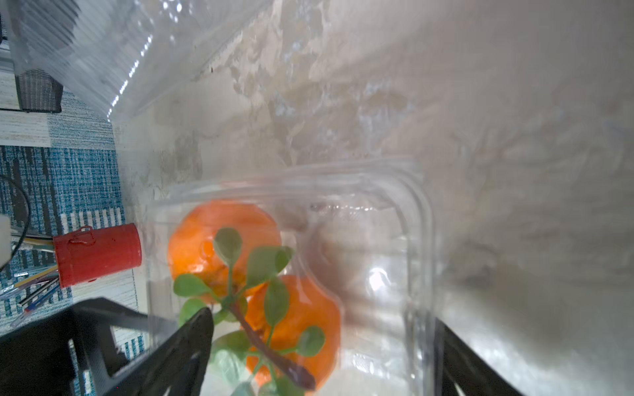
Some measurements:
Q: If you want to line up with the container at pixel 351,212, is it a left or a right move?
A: Right.
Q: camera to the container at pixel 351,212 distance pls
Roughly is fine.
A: ~0.13m.
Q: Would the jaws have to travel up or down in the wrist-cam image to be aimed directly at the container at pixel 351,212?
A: Up.
